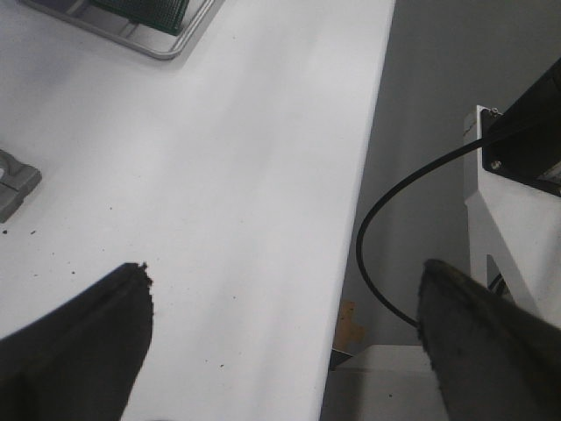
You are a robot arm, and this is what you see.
Point [222, 340] lies at roughly 26.1 cm from the camera.
Between point [477, 69] and point [201, 246], the greater distance from the camera belongs to point [477, 69].
Measured point to point, point [482, 154] and point [222, 340] are 29.8 cm apart.
Between point [482, 154] and point [413, 396], the lens is nearest to point [482, 154].
Point [445, 279] sits 9.4 cm from the camera.
